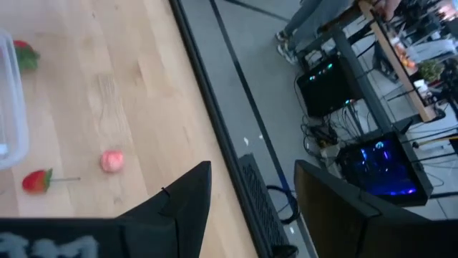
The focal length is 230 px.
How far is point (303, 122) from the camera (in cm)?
228.2
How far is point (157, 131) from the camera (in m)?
0.390
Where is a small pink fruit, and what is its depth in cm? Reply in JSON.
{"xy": [111, 160], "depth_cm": 31.0}
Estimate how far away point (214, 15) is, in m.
2.088
